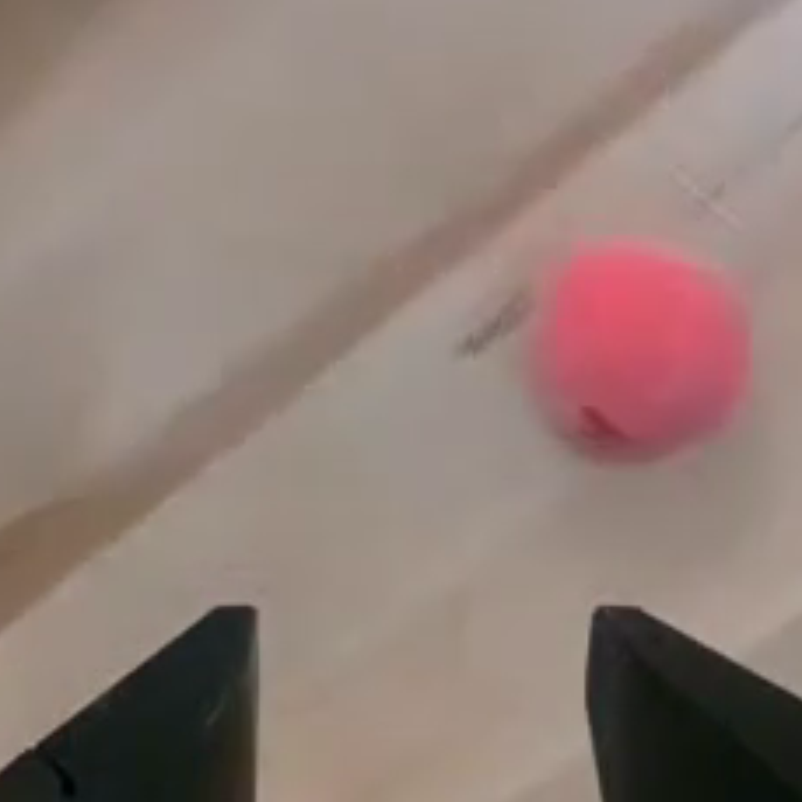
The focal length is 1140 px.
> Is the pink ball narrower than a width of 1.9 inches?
Yep.
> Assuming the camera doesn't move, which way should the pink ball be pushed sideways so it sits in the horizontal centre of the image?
Left.
